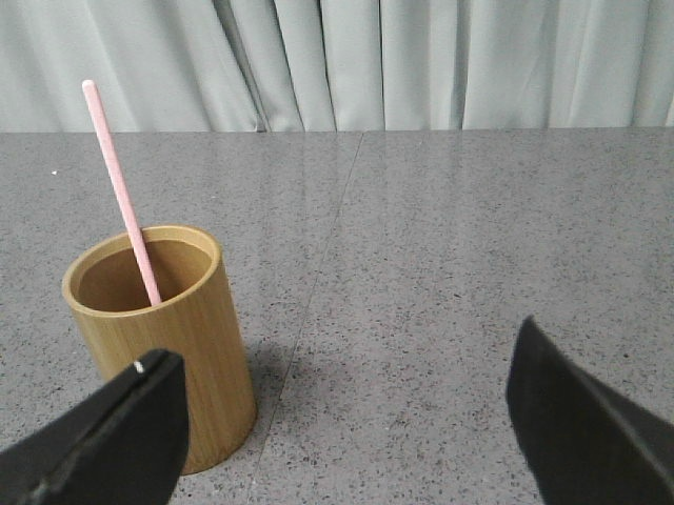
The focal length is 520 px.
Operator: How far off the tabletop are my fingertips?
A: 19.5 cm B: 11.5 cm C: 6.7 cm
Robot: A
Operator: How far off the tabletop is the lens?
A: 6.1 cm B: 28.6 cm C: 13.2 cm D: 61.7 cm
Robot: B
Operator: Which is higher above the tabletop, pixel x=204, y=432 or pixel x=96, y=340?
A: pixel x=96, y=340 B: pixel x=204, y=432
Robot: A
